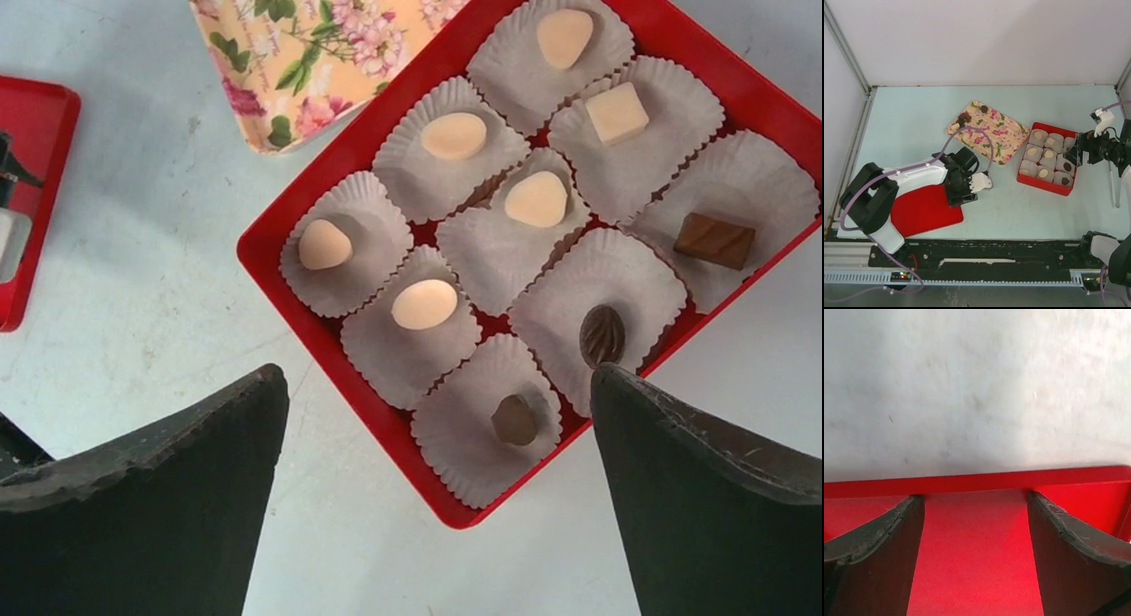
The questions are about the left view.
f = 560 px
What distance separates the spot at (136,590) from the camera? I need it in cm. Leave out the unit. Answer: 8
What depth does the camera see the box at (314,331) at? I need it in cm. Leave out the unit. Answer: 32
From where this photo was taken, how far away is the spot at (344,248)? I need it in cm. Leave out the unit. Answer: 34
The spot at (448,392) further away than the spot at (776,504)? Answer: yes
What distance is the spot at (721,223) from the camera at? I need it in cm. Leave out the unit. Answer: 27
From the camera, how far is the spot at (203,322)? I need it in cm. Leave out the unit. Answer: 39
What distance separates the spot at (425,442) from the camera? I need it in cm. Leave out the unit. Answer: 31
